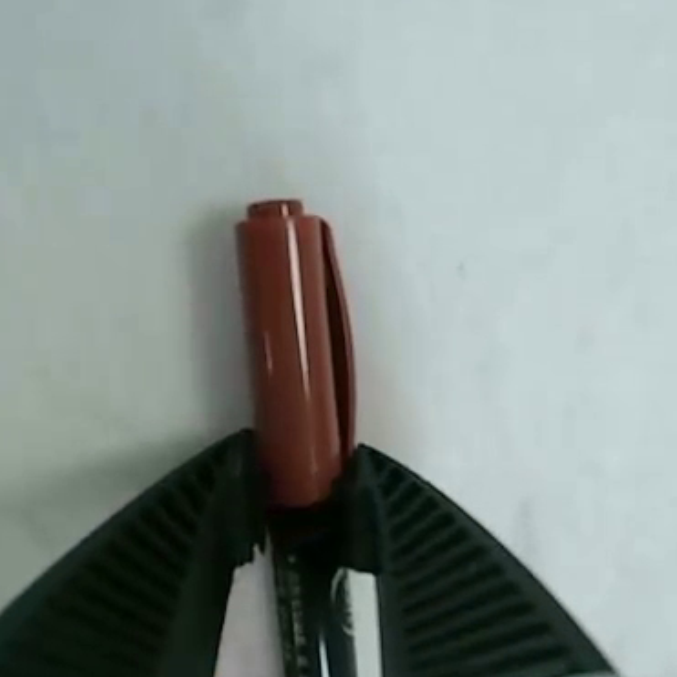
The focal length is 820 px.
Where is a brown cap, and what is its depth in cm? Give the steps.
Pixel: (291, 281)
Edges: (283, 201), (316, 500)
Apparent size = √((316 − 283)² + (500 − 201)²) = 301 px
Actual size ≈ 4.7 cm
Depth = focal length × actual size ÷ apparent size = 820 × 4.7 ÷ 301 = 12.8 cm
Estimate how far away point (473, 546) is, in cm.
10.3
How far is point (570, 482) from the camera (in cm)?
14.3
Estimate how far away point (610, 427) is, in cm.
14.2
